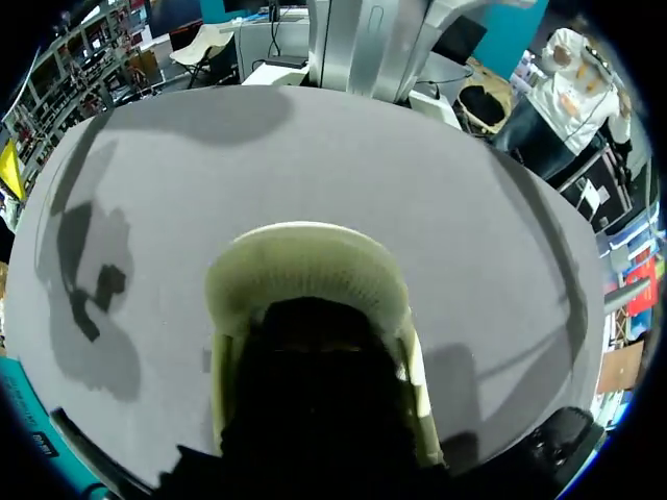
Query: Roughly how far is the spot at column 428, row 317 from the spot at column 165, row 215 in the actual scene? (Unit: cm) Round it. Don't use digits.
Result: Twenty-four centimetres
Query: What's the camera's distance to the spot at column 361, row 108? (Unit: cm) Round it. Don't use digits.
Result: Twenty-three centimetres
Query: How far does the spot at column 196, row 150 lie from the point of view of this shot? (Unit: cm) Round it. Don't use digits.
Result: Nineteen centimetres
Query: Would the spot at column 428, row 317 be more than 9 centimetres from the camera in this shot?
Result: Yes
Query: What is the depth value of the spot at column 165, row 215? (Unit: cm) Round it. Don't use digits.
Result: Sixteen centimetres
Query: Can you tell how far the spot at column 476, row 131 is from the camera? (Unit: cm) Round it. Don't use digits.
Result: One hundred twenty-one centimetres
